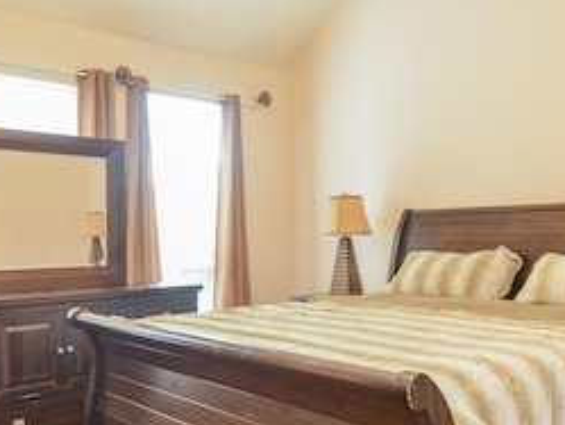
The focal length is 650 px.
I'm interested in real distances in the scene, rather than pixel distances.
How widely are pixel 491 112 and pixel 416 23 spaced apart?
95 cm

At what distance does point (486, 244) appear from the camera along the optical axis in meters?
3.89

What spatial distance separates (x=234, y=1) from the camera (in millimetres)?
4868

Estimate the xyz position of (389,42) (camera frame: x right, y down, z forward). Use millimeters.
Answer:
(823, -1278, 4795)

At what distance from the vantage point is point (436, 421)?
59.2 inches

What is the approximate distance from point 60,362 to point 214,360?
69.7 inches

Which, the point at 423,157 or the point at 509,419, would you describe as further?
the point at 423,157

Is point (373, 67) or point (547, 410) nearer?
point (547, 410)

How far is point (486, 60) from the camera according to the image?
13.5ft

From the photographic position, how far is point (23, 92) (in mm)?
4347

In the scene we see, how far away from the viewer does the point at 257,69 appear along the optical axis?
5.51m

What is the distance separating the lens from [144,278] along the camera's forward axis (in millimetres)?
4683

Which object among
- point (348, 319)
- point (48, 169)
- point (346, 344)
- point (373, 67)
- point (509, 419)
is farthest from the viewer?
point (373, 67)

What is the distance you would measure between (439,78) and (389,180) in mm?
840

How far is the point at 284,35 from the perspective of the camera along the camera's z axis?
5357 millimetres

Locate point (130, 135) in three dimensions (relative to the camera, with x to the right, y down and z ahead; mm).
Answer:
(-1016, -534, 4664)

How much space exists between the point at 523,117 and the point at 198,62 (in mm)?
2537

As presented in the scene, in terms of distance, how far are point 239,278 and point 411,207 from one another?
4.91 feet

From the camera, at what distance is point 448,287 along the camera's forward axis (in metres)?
3.69

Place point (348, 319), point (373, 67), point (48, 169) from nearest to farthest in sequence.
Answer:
point (348, 319), point (48, 169), point (373, 67)

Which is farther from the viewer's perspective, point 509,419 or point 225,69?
point 225,69

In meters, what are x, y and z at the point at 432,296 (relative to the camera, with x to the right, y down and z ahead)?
(0.90, 0.49, 3.72)

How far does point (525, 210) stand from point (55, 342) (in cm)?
277
